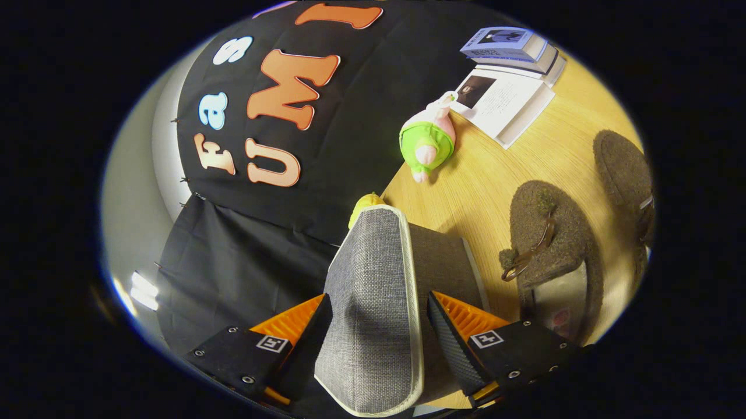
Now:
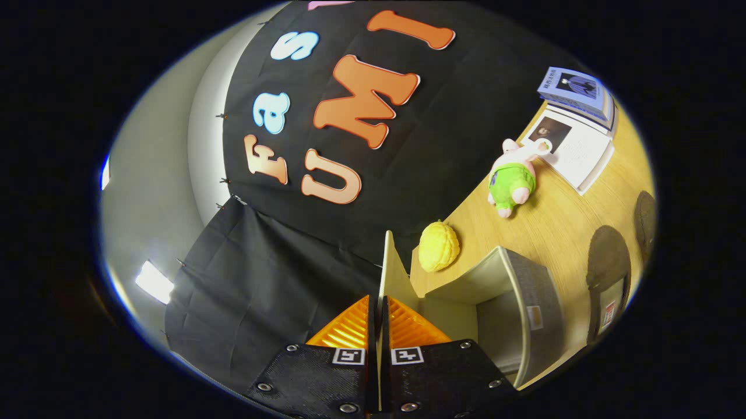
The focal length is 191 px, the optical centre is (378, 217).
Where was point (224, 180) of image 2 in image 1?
[183, 179]
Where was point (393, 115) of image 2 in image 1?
[316, 96]
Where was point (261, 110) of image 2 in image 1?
[205, 110]
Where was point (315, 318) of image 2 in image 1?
[277, 302]
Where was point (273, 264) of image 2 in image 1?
[234, 254]
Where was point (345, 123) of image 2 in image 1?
[274, 110]
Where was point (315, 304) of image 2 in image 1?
[275, 288]
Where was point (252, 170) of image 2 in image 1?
[204, 165]
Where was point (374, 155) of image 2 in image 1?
[304, 136]
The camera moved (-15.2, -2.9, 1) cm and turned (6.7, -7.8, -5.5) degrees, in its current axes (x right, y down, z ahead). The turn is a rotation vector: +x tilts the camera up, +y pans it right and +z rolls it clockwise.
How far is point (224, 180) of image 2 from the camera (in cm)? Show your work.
Match in image 1: (183, 179)
Lens distortion: too large to triangulate
Estimated depth ≈ 107.1 cm
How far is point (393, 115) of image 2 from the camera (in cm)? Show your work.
Match in image 1: (316, 96)
Lens distortion: too large to triangulate
Estimated depth ≈ 58.5 cm
